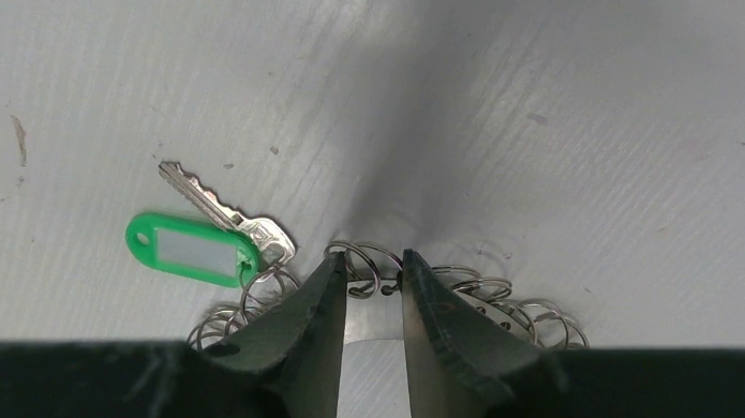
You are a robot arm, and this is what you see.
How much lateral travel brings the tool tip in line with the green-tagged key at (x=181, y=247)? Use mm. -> Left: 68 millimeters
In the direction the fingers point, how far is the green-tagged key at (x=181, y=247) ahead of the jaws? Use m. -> 0.012 meters
